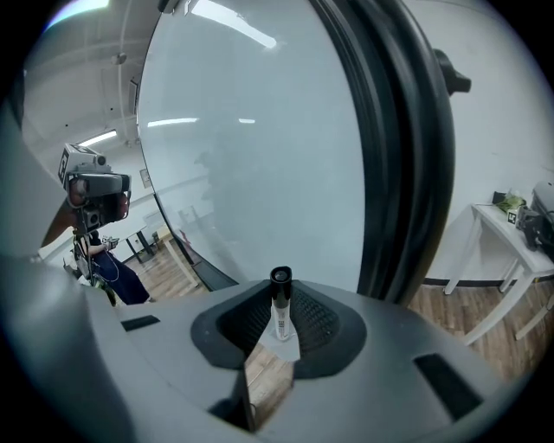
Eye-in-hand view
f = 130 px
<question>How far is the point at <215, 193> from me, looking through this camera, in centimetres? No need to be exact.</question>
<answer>16 centimetres.</answer>
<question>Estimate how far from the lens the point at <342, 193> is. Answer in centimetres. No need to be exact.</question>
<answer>7 centimetres.</answer>
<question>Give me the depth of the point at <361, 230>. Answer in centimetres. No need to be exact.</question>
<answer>7 centimetres.</answer>
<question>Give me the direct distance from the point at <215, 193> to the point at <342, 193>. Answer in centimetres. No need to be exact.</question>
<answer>15 centimetres.</answer>
